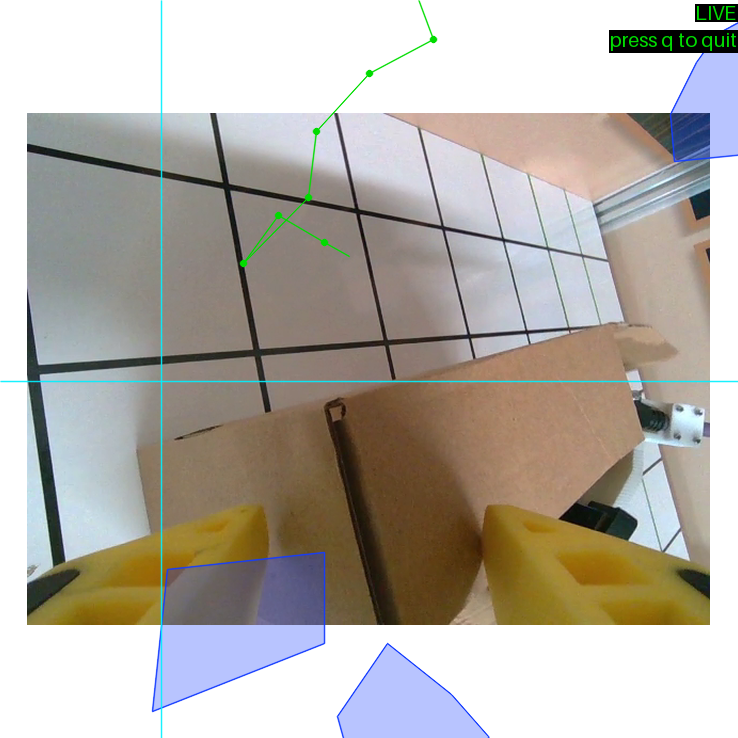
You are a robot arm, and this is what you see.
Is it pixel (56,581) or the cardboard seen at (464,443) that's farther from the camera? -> the cardboard seen at (464,443)
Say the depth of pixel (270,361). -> 240 mm
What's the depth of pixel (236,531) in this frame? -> 77 mm
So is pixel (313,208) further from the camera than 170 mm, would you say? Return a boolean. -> true
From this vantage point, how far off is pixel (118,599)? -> 58 mm
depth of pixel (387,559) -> 74 mm
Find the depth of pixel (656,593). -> 58 mm
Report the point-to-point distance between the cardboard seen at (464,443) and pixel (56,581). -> 78 mm
